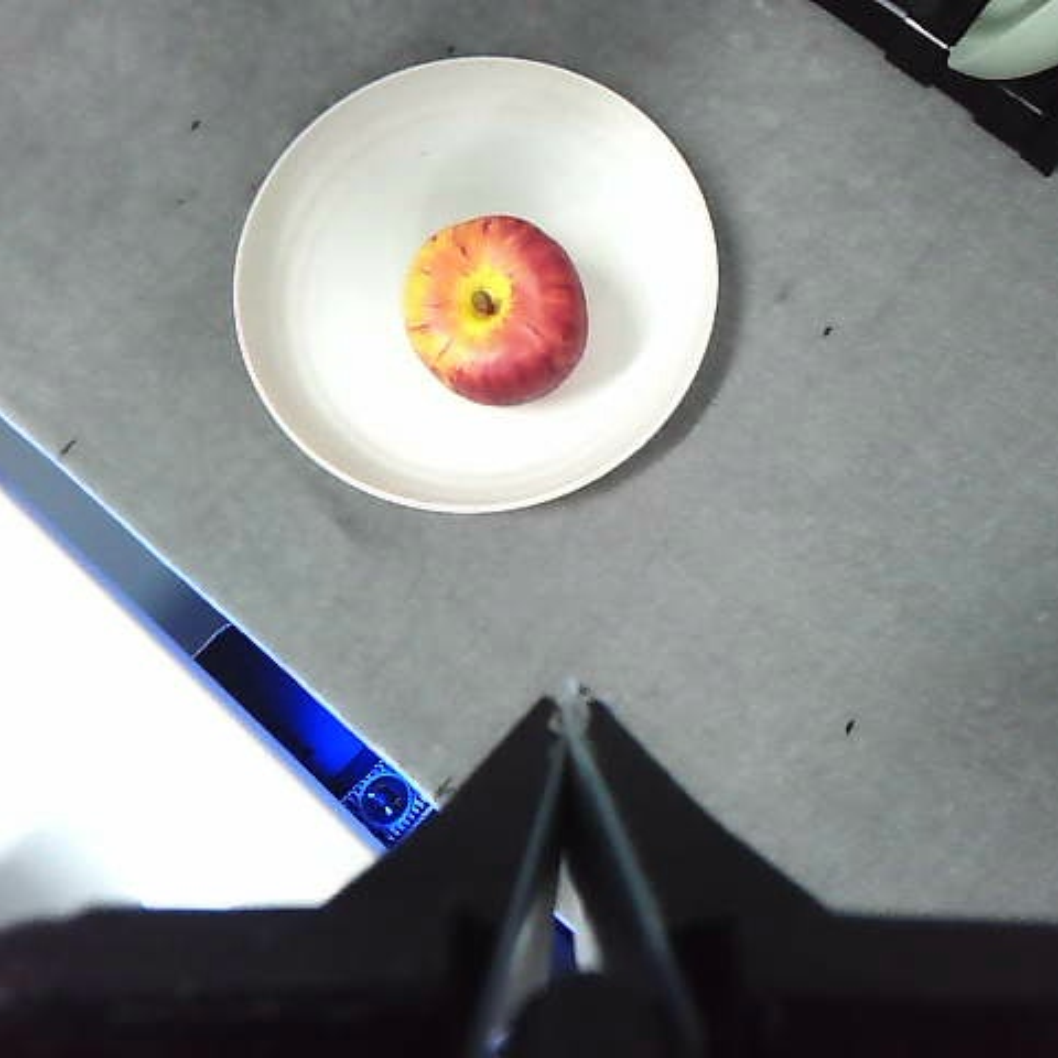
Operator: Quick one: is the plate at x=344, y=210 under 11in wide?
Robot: yes
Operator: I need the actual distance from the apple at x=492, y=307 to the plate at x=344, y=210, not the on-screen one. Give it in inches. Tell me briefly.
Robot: Estimated: 4in.
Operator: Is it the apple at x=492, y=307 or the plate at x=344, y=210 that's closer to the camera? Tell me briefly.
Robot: That would be the apple.
